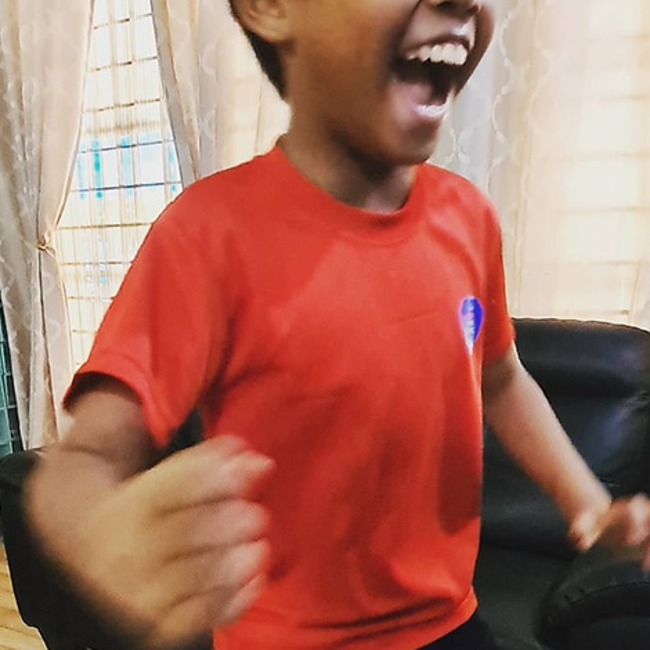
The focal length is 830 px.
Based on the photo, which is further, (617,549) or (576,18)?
(576,18)

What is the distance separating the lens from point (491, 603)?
1.42 meters

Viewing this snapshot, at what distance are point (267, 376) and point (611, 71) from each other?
1.61 metres

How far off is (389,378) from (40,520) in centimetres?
18

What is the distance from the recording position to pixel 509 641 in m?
1.29

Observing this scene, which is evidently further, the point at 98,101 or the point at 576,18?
the point at 98,101

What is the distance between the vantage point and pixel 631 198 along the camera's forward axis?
1.80 meters

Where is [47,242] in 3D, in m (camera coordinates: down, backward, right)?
(-0.25, -2.54, -0.86)

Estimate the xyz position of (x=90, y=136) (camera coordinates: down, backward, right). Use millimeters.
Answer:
(-588, -2551, -731)

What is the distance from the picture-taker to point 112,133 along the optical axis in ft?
8.25

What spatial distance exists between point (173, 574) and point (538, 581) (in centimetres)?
133

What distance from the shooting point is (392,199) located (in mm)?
443

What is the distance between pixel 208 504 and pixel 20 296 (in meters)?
2.57

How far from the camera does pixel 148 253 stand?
1.31 feet

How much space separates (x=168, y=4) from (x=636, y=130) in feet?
4.02

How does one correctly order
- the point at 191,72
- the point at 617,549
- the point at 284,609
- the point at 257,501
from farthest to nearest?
the point at 191,72, the point at 617,549, the point at 284,609, the point at 257,501

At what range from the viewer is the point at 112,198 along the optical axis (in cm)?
253

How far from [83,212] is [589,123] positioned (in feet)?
5.18

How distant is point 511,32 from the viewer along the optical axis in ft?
5.96

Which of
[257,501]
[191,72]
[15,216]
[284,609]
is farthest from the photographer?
[15,216]

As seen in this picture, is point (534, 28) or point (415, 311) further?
point (534, 28)

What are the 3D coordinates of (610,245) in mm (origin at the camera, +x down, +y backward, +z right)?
(-176, -1834, 631)

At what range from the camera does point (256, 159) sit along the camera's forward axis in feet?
1.43
